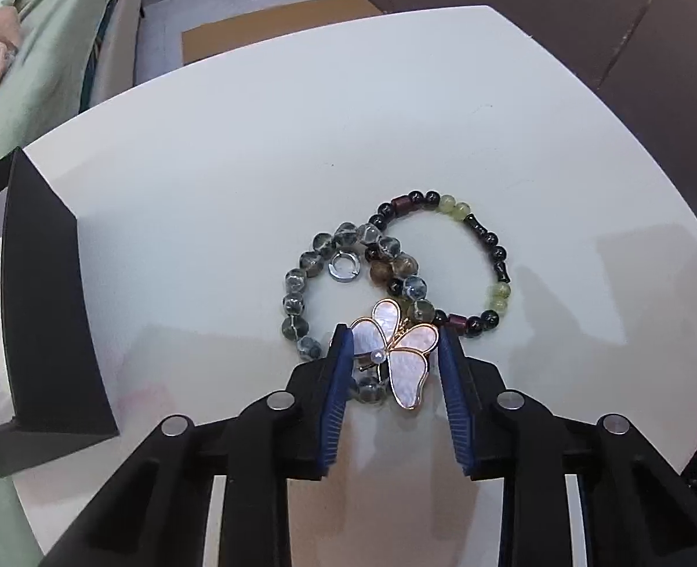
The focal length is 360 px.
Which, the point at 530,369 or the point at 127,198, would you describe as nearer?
the point at 530,369

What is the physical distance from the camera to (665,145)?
1.236ft

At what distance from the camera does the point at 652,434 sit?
114mm

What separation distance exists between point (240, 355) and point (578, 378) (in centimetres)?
14.2

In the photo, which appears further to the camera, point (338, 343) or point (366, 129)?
point (366, 129)

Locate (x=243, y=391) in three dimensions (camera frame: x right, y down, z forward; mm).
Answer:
(-40, 41, 128)

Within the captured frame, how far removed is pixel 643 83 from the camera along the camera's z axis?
1.178 ft

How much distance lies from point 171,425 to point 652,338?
204 millimetres

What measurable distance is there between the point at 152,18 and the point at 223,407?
1.57m

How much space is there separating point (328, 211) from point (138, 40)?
1.36 m

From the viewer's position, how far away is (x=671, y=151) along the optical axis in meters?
0.37

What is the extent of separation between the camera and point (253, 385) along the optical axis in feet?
0.42

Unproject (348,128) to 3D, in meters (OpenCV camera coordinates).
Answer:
(-0.002, -0.081, 0.175)

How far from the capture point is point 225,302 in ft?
0.46

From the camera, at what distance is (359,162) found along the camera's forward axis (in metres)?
0.17

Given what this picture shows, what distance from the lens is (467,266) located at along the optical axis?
0.15 meters

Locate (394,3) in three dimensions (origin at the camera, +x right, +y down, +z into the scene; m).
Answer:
(0.119, -0.889, 0.879)

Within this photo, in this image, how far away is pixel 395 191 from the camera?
0.16 m

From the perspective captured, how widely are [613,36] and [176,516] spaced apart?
72.0 cm

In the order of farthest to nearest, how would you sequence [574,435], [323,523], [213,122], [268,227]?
1. [213,122]
2. [268,227]
3. [323,523]
4. [574,435]

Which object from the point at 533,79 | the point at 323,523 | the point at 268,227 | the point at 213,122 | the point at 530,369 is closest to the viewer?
the point at 323,523

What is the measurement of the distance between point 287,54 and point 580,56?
1.914 ft

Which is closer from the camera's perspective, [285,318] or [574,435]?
[574,435]
